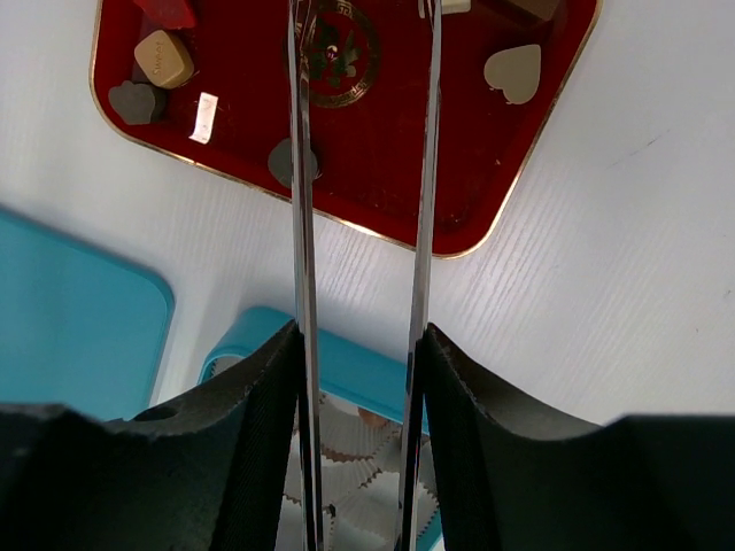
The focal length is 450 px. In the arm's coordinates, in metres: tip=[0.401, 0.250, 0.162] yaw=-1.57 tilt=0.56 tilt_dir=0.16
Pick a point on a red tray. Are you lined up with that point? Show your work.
Red tray: pixel (369, 115)
Going straight down, the gripper lands at: (384, 240)
Gap right in the image ≈ -0.012 m
Gap up in the image ≈ 0.069 m
Image right, in the arm's axes = (cos(yaw), sin(yaw)) = (cos(-1.57), sin(-1.57)) = (0.001, -1.000)
Image up, in the arm's axes = (-sin(yaw), cos(yaw)) = (1.000, 0.001)
Move = gap right * image right + gap up * image up = -0.012 * (0.001, -1.000) + 0.069 * (1.000, 0.001) = (0.069, 0.012) m
Goal = tip + move = (0.401, 0.250) + (0.069, 0.012) = (0.470, 0.262) m
Length of the move = sqrt(0.069^2 + 0.012^2) = 0.070 m
Lined up (within 0.02 m)? 0.070 >= 0.02, so no
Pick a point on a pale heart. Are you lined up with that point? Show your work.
Pale heart: pixel (511, 69)
Going straight down, the gripper lands at: (384, 240)
Gap right in the image ≈ 0.063 m
Gap up in the image ≈ 0.093 m
Image right, in the arm's axes = (cos(yaw), sin(yaw)) = (cos(-1.57), sin(-1.57)) = (0.001, -1.000)
Image up, in the arm's axes = (-sin(yaw), cos(yaw)) = (1.000, 0.001)
Move = gap right * image right + gap up * image up = 0.063 * (0.001, -1.000) + 0.093 * (1.000, 0.001) = (0.093, -0.063) m
Goal = tip + move = (0.401, 0.250) + (0.093, -0.063) = (0.494, 0.187) m
Length of the move = sqrt(0.093^2 + (-0.063)^2) = 0.112 m
Lined up (within 0.02 m)? 0.112 >= 0.02, so no
